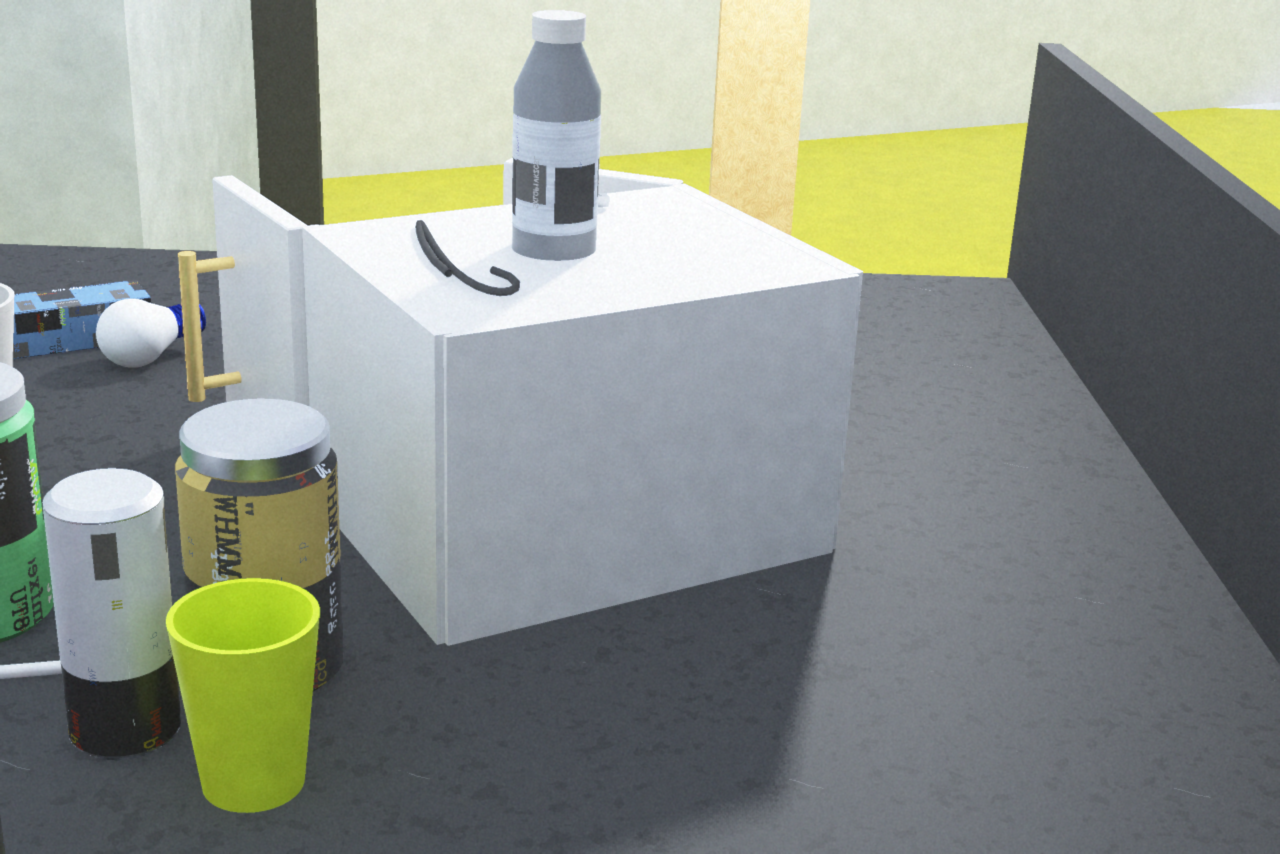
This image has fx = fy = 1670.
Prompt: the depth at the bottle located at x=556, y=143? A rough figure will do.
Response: 93 cm

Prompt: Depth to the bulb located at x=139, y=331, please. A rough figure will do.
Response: 123 cm

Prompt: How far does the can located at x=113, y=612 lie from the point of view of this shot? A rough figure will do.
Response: 77 cm

